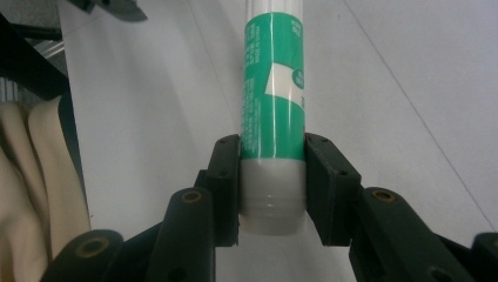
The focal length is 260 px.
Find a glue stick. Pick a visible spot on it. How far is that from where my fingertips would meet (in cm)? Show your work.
Where the fingertips would meet: pixel (268, 160), depth: about 11.2 cm
Glue stick: pixel (271, 153), depth: about 7.7 cm
Forward = object depth - fingertip depth = 7.7 - 11.2 = -3.5 cm
Right of the fingertips: about -0.2 cm
Down from the fingertips: about -0.5 cm
Straight-line distance = sqrt(forward^2 + right^2 + down^2) = sqrt((-3.5)^2 + (-0.2)^2 + (-0.5)^2) = 3.5 cm
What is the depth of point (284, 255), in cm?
13.0
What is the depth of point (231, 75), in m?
0.161
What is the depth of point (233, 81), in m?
0.160
